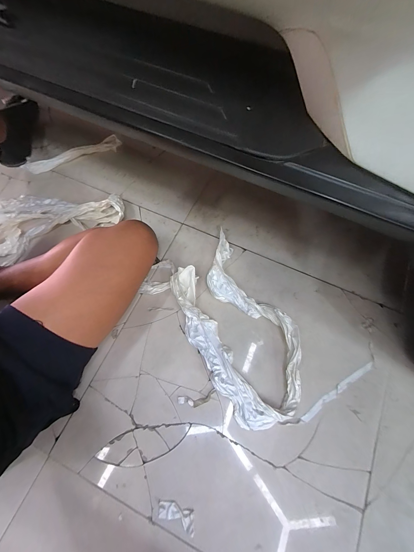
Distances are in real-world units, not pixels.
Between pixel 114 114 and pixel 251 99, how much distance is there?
0.496 feet

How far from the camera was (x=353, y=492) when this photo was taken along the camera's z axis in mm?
437

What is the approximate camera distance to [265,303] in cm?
55.2

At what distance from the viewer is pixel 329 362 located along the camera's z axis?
1.685ft

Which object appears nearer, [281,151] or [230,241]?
[281,151]

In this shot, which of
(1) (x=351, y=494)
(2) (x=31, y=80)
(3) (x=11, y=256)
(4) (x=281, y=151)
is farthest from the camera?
(3) (x=11, y=256)

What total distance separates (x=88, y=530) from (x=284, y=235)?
759 millimetres

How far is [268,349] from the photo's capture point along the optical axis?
52.5 cm

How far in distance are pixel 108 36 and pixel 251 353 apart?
589 millimetres

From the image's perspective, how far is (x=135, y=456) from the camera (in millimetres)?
453

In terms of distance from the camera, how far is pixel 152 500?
43.1 centimetres

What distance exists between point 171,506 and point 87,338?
36.0cm

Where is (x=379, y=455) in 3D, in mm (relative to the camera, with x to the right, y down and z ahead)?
(356, 370, 457)

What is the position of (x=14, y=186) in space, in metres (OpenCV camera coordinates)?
(-0.601, -0.281, 0.694)

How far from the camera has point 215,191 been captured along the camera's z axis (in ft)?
2.124

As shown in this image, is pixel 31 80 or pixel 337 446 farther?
pixel 337 446

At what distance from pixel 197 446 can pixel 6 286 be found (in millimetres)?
559

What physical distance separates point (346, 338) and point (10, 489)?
771 mm

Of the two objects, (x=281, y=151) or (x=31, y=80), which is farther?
(x=31, y=80)

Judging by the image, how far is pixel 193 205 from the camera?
0.653 metres

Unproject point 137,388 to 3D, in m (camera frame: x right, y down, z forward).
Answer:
(-0.155, 0.252, 0.494)

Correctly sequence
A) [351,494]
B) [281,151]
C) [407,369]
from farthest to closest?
[407,369]
[351,494]
[281,151]

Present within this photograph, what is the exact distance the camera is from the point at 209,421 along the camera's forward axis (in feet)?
1.561
